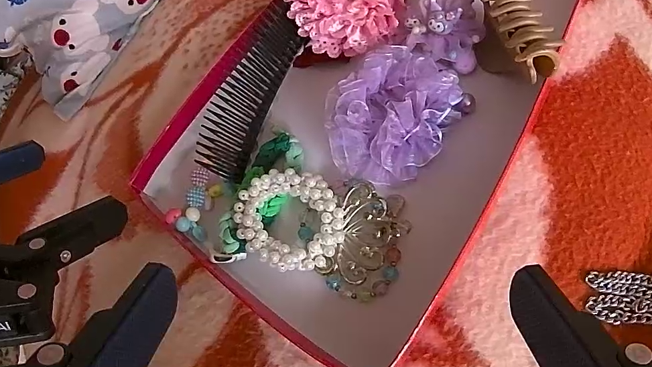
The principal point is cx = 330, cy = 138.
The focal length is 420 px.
Give three numbers, x, y, z, in centimetres: the position of the purple scrunchie relative to the camera, with axes x right, y down, z forward. Answer: (2.6, -1.8, 21.3)
position of the black comb wrt camera, x right, y down, z forward, units centimetres? Answer: (-7.0, -2.4, 27.7)
